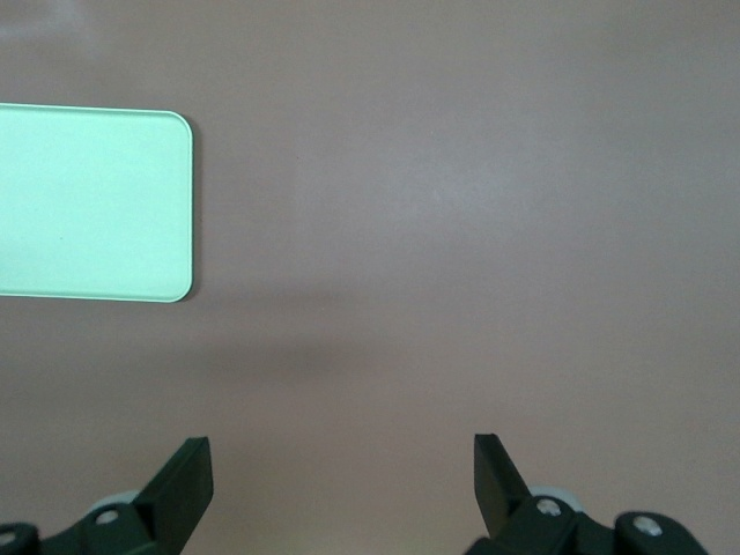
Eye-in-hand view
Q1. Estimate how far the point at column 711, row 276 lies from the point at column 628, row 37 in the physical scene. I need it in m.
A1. about 0.358 meters

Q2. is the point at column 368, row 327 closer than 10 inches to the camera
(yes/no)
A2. no

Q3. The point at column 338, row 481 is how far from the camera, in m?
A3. about 0.680 meters

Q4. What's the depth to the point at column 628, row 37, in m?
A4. about 0.604 meters

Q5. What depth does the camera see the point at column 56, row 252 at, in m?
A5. about 0.639 meters

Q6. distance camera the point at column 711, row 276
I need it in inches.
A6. about 25.2 inches

